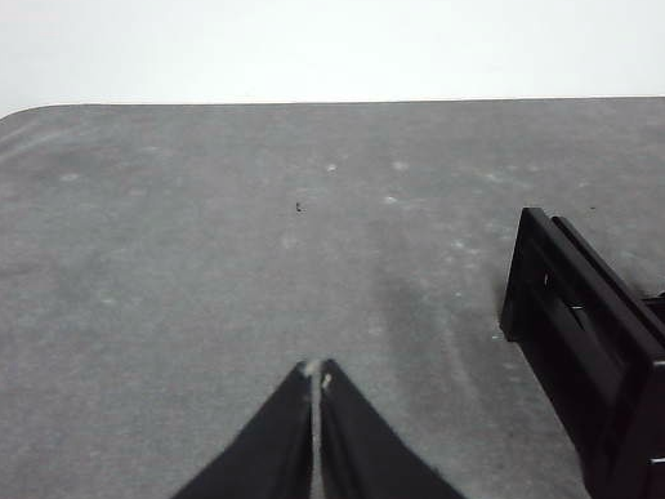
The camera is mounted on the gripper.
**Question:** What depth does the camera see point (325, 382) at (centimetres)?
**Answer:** The depth is 11.7 centimetres.

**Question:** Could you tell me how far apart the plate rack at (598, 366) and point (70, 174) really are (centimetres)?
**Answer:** My estimate is 46.8 centimetres.

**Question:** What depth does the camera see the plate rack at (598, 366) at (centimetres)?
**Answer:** About 24.6 centimetres from the camera.

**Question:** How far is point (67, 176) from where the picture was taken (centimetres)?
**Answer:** Somewhere near 53.3 centimetres.

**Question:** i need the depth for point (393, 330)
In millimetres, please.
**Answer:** It's about 340 millimetres away.

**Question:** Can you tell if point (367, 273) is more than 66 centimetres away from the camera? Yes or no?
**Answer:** no

